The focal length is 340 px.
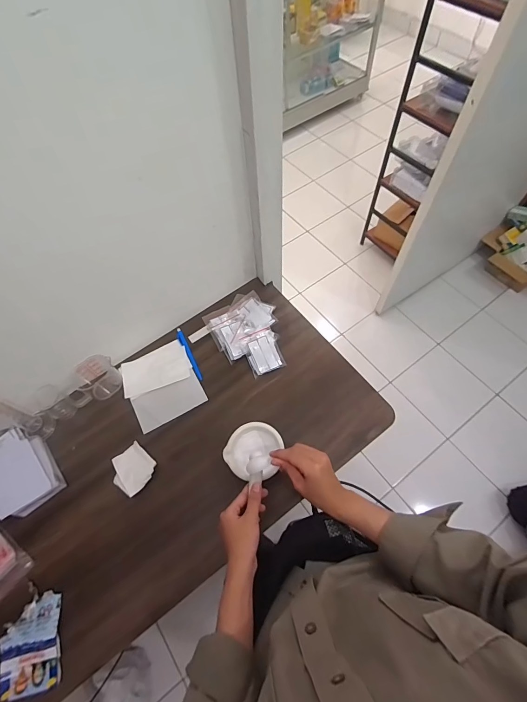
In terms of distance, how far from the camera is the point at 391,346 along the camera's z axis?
1628mm

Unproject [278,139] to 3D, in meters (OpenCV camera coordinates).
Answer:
(0.023, -0.328, 0.532)

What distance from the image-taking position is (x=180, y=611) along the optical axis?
1.185 m

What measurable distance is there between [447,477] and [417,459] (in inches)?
4.96

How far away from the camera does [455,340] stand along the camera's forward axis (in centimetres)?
170.0

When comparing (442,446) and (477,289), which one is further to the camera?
(477,289)

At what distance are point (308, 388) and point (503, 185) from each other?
59.29 inches

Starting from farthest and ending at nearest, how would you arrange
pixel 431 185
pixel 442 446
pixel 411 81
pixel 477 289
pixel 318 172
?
pixel 318 172
pixel 477 289
pixel 442 446
pixel 411 81
pixel 431 185

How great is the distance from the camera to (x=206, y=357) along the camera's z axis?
0.746 metres

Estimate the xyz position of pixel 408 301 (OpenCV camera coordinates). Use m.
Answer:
(0.776, -0.267, 1.838)

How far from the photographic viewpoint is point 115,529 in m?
0.588

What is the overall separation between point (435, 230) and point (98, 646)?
1833mm

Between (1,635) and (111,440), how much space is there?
317 millimetres

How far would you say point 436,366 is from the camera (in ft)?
5.381

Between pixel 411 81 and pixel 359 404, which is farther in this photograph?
pixel 411 81

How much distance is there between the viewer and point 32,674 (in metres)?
0.516

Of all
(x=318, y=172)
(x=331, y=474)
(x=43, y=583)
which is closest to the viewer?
(x=331, y=474)

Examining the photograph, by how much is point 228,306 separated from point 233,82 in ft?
1.389

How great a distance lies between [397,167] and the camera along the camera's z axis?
1.453 metres

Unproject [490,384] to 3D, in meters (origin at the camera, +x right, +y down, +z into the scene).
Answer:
(1.083, 0.158, 1.636)

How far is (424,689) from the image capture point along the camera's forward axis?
0.228 m

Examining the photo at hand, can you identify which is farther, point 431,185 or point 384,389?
point 384,389

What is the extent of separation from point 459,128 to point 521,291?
107.8 centimetres
